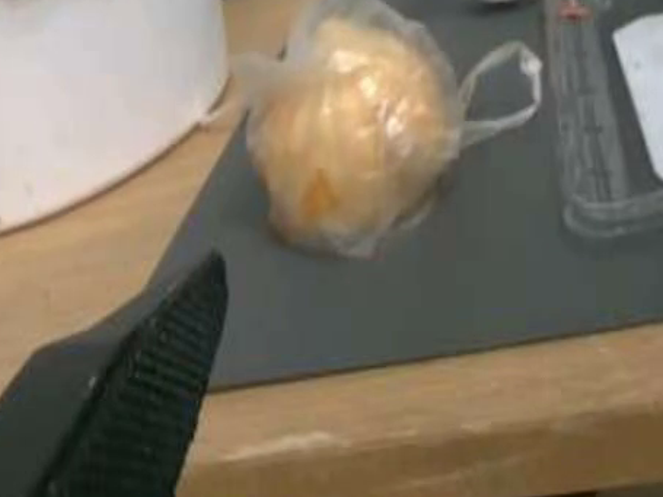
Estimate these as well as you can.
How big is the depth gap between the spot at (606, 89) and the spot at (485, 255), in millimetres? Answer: 51 mm
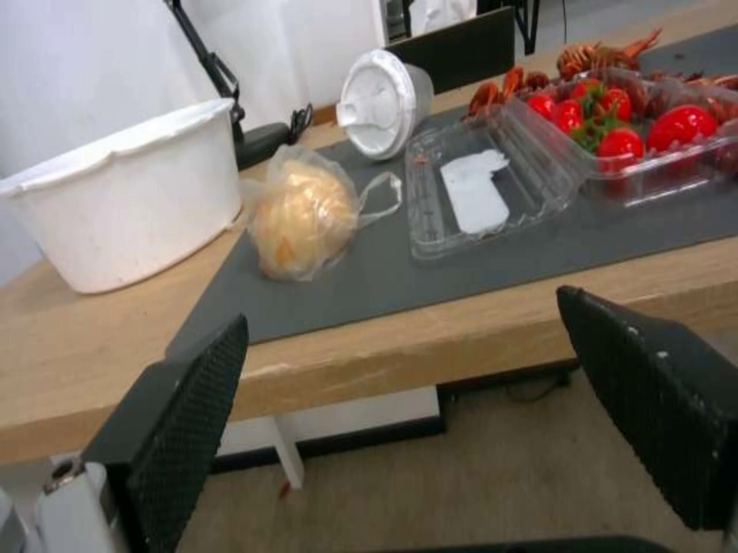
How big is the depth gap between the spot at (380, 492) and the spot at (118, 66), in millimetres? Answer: 282 mm
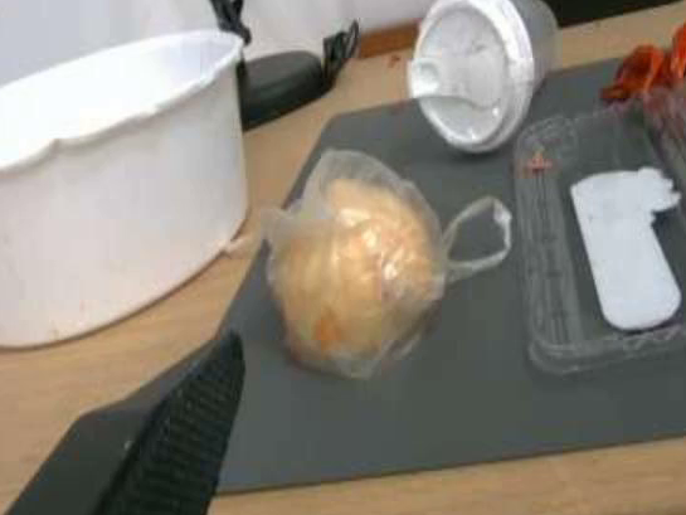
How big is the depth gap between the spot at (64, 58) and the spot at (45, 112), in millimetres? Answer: 401 mm
